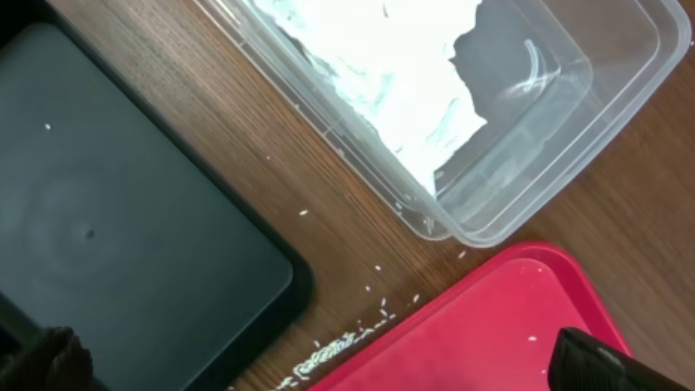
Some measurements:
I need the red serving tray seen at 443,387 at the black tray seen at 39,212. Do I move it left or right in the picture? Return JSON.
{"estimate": "left"}
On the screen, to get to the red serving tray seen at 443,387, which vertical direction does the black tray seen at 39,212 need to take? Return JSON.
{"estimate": "down"}
